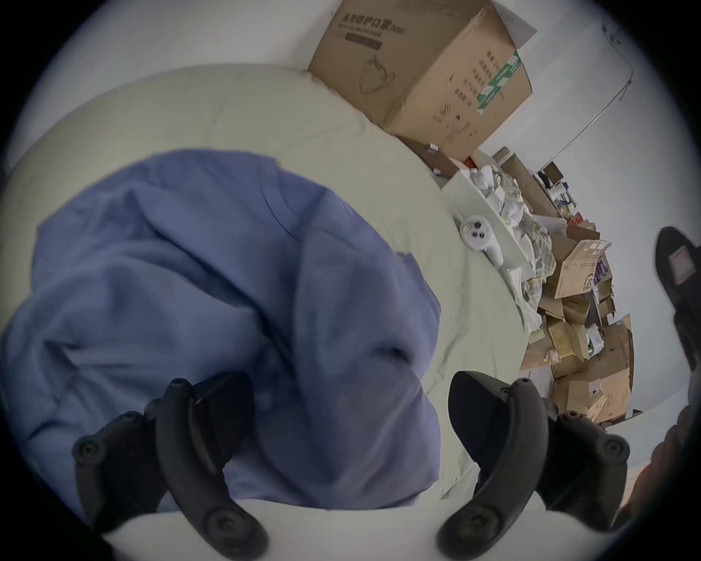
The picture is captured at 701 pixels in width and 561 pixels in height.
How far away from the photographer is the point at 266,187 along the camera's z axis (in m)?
0.17

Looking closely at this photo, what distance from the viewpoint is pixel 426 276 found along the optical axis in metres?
0.25

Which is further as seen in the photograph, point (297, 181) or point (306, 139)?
point (306, 139)

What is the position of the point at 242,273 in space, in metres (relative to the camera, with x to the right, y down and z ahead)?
(-0.073, -0.005, 0.127)

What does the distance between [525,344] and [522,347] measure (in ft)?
0.07

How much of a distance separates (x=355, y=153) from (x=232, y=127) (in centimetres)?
20.1

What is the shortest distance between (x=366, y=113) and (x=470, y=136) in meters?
0.42

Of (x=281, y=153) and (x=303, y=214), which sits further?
(x=281, y=153)

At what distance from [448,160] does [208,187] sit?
71.7cm

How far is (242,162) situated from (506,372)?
45.1 centimetres

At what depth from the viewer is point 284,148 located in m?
0.23

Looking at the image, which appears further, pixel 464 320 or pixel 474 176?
pixel 474 176

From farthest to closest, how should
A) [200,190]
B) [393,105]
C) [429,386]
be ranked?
1. [393,105]
2. [429,386]
3. [200,190]

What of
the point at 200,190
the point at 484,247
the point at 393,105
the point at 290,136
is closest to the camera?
the point at 200,190

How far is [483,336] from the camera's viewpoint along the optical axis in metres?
0.25

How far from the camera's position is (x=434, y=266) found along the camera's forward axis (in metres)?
0.27

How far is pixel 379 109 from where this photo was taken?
423 mm

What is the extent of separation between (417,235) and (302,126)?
0.874 ft

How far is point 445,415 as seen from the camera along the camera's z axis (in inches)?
6.89

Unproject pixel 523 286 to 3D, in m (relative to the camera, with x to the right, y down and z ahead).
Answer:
(0.395, 0.012, 0.369)

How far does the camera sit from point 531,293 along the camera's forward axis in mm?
373

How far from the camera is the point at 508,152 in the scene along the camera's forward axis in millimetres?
1560

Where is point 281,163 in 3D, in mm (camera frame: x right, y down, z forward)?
(-85, -145, 220)
